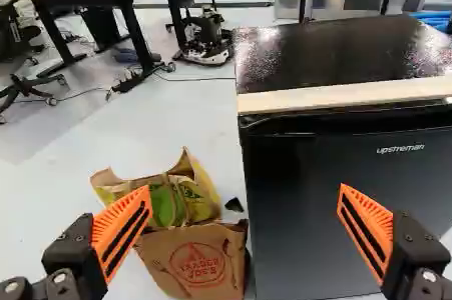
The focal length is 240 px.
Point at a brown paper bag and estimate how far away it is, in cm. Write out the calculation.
Pixel: (195, 262)
Opposite edges: (141, 258), (245, 262)
Size in pixels = √((245 - 141)² + (262 - 258)²) = 104 px
Physical size ≈ 32.3 cm
Distance = focal length · physical size / size in pixels = 240 · 32.3 / 104 = 74.5 cm
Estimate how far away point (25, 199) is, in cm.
121.8
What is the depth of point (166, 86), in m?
2.014
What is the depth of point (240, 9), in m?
3.630
